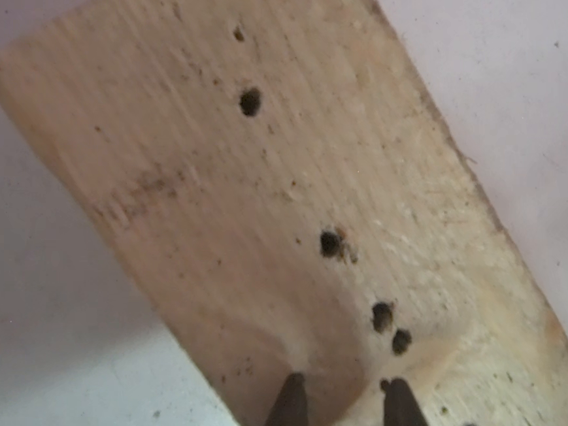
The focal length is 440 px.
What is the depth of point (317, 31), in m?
0.104
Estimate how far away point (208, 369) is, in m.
0.094
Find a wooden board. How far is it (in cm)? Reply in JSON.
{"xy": [210, 191], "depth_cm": 9.5}
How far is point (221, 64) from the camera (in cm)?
9.7
